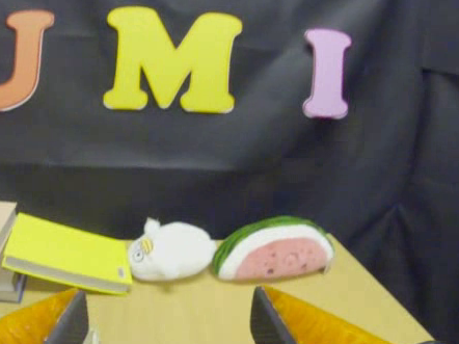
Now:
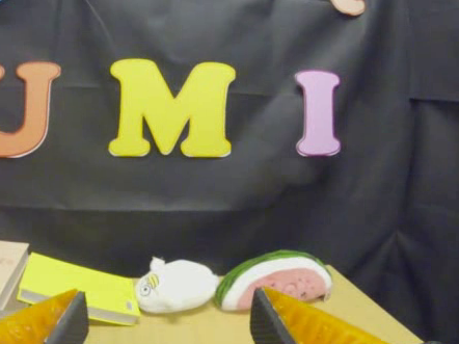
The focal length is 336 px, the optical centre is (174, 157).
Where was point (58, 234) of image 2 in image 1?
[47, 192]
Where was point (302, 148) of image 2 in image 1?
[309, 108]
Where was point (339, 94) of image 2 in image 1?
[349, 56]
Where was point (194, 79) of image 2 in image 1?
[198, 30]
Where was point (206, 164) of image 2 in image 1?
[206, 120]
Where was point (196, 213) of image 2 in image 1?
[194, 173]
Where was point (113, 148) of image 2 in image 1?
[108, 100]
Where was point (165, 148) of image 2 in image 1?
[164, 101]
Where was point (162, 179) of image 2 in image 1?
[160, 134]
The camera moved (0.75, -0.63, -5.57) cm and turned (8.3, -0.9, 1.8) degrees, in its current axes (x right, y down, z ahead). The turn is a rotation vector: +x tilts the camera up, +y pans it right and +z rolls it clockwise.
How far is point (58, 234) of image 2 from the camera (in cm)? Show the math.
Match in image 1: (47, 192)
Lens distortion: too large to triangulate
Depth by eye ≈ 88.9 cm
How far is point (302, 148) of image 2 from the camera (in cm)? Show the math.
Match in image 1: (309, 108)
Lens distortion: too large to triangulate
Depth by eye ≈ 97.0 cm
